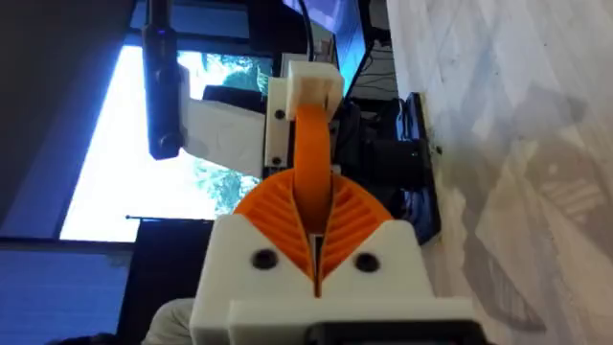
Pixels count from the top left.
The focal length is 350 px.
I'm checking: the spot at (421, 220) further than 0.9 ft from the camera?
yes
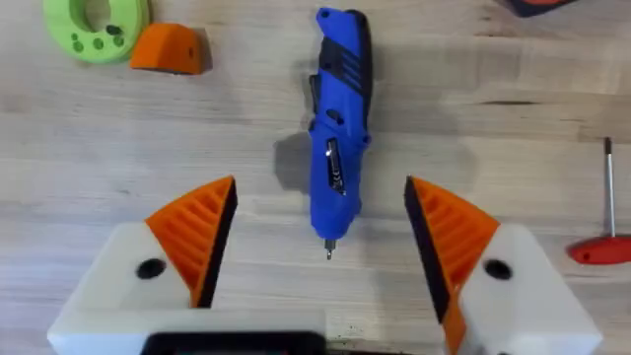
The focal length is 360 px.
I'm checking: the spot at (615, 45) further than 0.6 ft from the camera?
yes
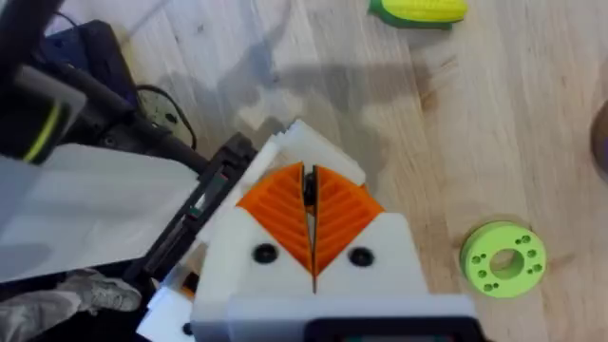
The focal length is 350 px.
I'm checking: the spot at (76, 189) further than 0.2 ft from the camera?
yes
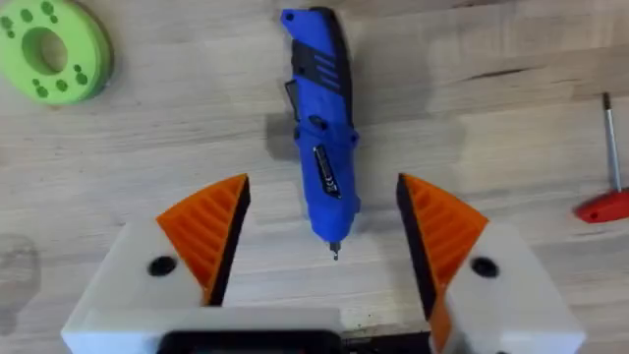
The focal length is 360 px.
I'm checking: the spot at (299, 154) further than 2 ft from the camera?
no
